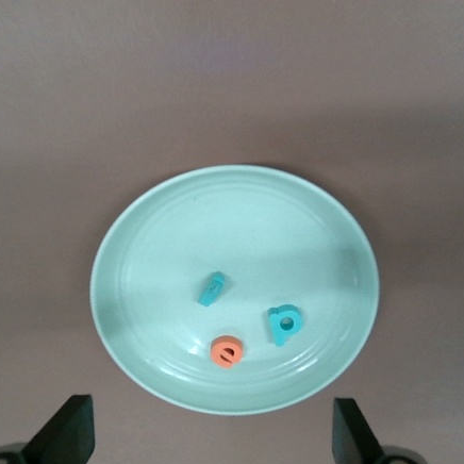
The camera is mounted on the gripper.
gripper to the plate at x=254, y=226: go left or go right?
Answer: Right
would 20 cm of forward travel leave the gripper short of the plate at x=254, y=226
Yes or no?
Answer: No
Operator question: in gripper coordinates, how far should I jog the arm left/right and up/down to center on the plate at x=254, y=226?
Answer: 1.9 cm right, then 6.7 cm up
